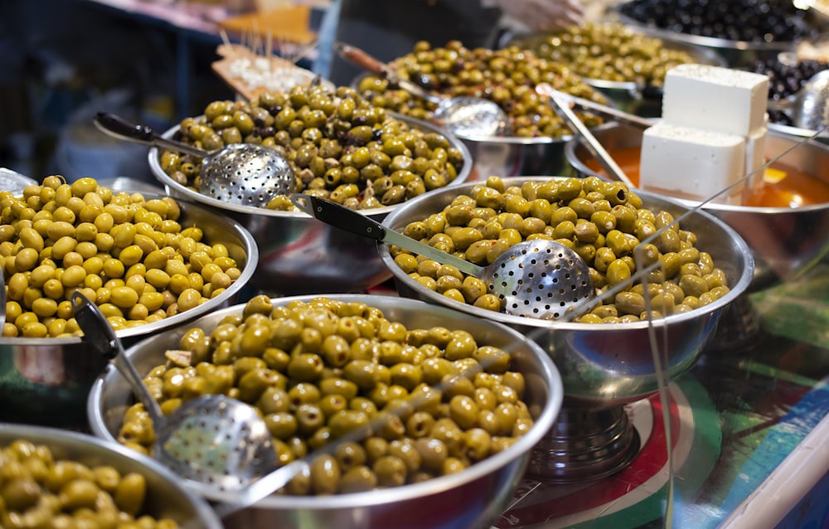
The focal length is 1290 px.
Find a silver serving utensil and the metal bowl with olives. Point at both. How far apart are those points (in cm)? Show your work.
Silver serving utensil: pixel (505, 279), depth ≈ 122.9 cm
Metal bowl with olives: pixel (618, 322), depth ≈ 116.4 cm
Gap across the image ≈ 10.5 cm
Depth gap = 122.9 − 116.4 = 6.5 cm
Total distance = √(gap across the image² + depth gap²) = √(10.5² + 6.5²) = 12.3 cm
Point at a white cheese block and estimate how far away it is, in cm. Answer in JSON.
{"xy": [691, 162], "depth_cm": 155.2}
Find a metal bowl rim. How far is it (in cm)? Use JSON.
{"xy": [404, 489], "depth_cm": 95.3}
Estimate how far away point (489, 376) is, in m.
1.104
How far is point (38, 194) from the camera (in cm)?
132.9
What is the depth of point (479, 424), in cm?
106.1
